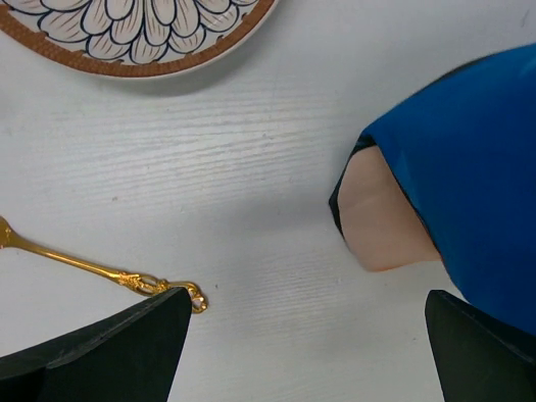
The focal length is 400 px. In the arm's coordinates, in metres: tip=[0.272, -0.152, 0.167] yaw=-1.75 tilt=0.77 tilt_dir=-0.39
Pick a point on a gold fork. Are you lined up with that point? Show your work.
Gold fork: at (146, 285)
Where the gripper would land, going straight down: (275, 246)
Gap right in the image ≈ -0.092 m
Gap up in the image ≈ -0.027 m
Image right, in the arm's axes = (cos(yaw), sin(yaw)) = (cos(-1.75), sin(-1.75)) = (-0.178, -0.984)
Image up, in the arm's axes = (-sin(yaw), cos(yaw)) = (0.984, -0.178)
Move = gap right × image right + gap up × image up = -0.092 × (-0.178, -0.984) + (-0.027) × (0.984, -0.178) = (-0.010, 0.095) m
Target = tip + move = (0.272, -0.152) + (-0.010, 0.095) = (0.262, -0.057) m
Distance to move = √((-0.010)² + 0.095²) = 0.096 m
Lined up (within 0.02 m)? 0.096 ≥ 0.02, so no
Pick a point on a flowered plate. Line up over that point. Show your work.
Flowered plate: at (114, 38)
Where the gripper would land, going straight down: (275, 246)
Gap right in the image ≈ -0.100 m
Gap up in the image ≈ 0.135 m
Image right, in the arm's axes = (cos(yaw), sin(yaw)) = (cos(-1.75), sin(-1.75)) = (-0.178, -0.984)
Image up, in the arm's axes = (-sin(yaw), cos(yaw)) = (0.984, -0.178)
Move = gap right × image right + gap up × image up = -0.100 × (-0.178, -0.984) + 0.135 × (0.984, -0.178) = (0.151, 0.074) m
Target = tip + move = (0.272, -0.152) + (0.151, 0.074) = (0.423, -0.078) m
Distance to move = √(0.151² + 0.074²) = 0.168 m
Lined up to begin with (within 0.02 m)? 0.168 ≥ 0.02, so no
